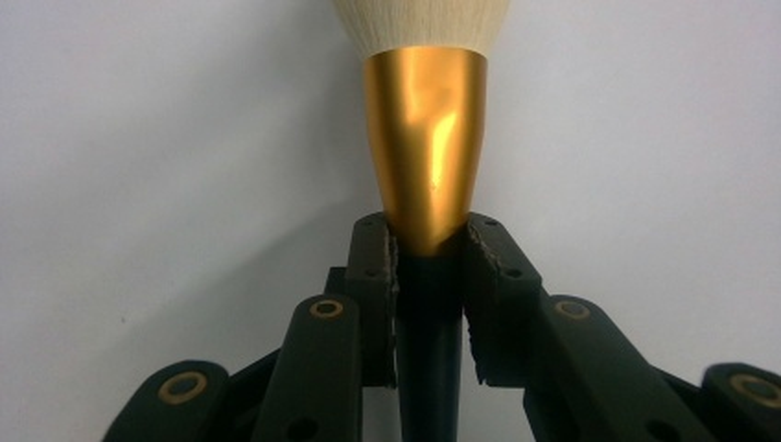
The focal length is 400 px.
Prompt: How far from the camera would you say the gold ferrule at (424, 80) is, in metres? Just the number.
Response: 0.075

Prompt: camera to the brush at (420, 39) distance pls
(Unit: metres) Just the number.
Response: 0.074

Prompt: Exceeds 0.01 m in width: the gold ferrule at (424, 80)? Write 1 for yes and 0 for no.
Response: 1

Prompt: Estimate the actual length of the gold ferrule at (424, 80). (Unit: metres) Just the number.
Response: 0.040

